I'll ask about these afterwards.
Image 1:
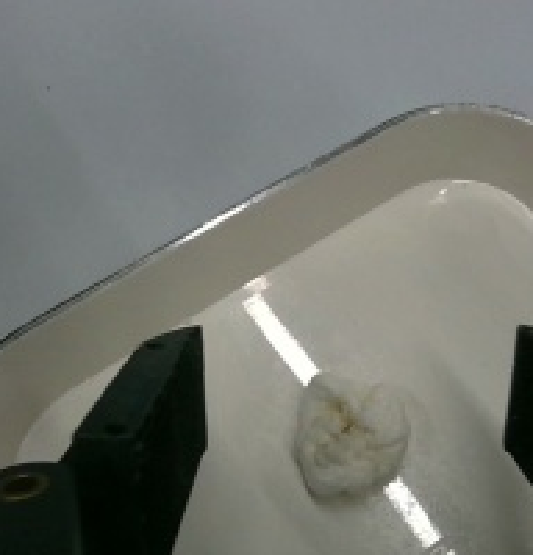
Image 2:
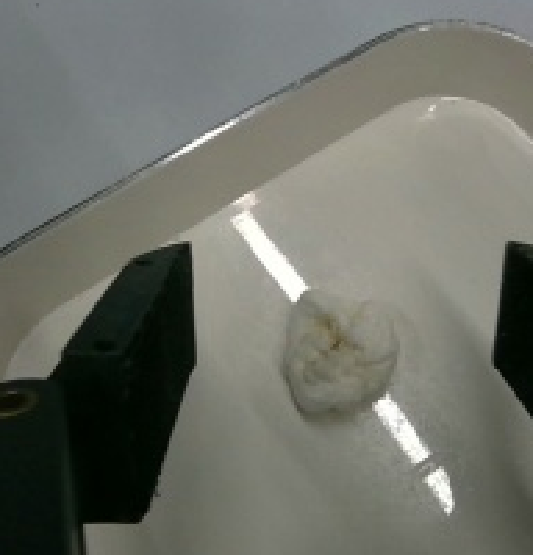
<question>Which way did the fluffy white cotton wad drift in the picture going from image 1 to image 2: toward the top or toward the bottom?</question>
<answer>toward the top</answer>
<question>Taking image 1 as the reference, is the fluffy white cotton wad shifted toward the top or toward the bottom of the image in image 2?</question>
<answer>toward the top</answer>
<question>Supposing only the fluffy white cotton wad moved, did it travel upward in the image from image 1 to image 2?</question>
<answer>yes</answer>
